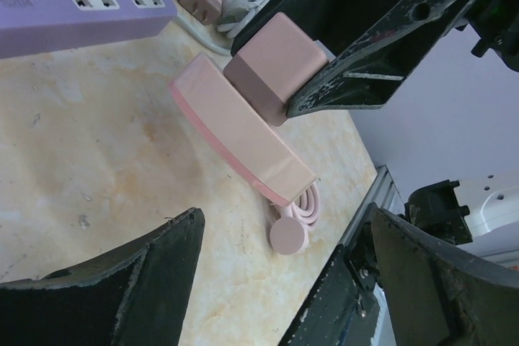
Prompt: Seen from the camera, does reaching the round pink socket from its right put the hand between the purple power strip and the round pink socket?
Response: No

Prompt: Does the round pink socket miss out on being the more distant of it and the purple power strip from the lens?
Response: No

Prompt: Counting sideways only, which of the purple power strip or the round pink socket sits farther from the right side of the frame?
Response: The purple power strip

